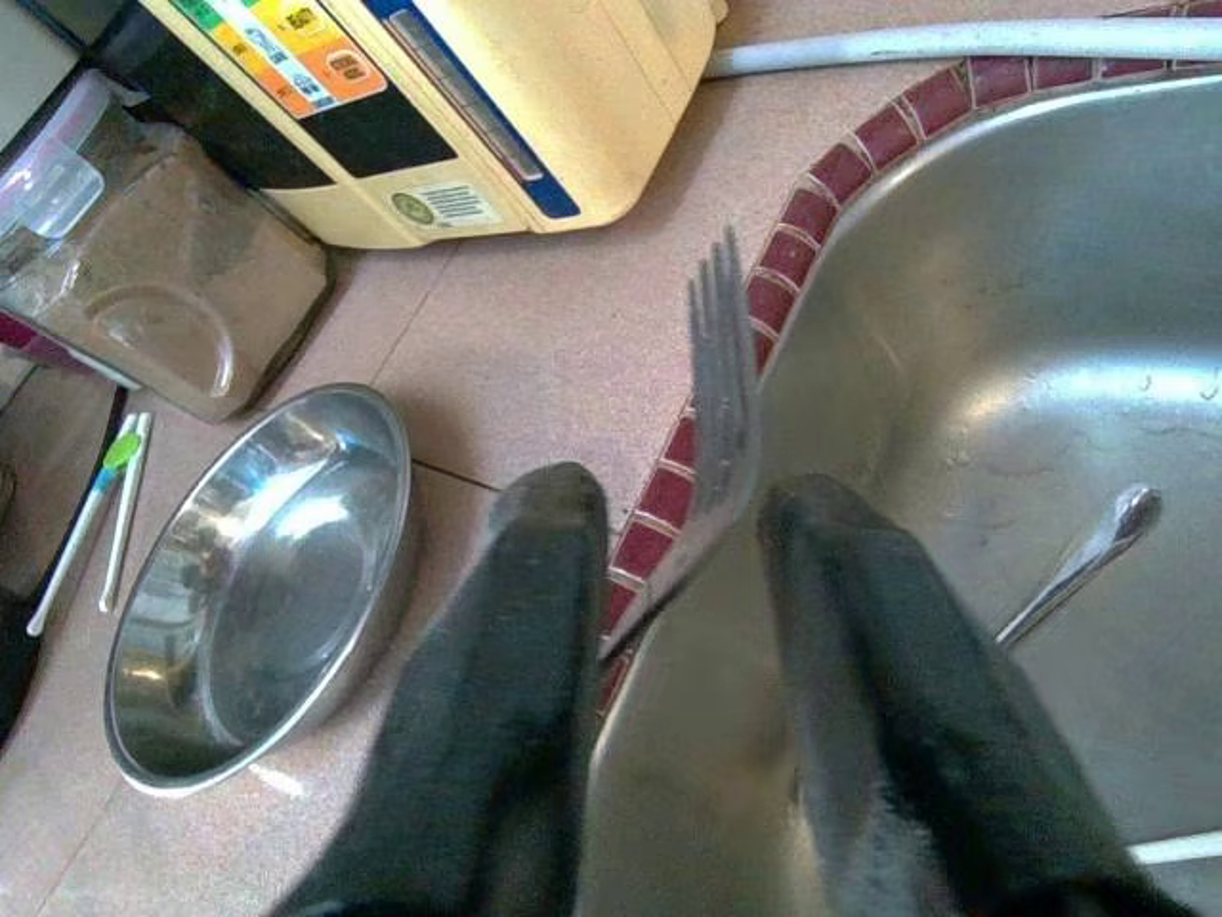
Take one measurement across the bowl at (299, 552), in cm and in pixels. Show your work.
True span ≈ 15.8 cm
Endpoints: (131, 783), (398, 417)
Span in the image = √((398 − 131)² + (783 − 417)²) = 453 px
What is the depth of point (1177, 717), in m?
0.272
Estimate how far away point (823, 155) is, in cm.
27.6
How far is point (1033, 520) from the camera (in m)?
0.321
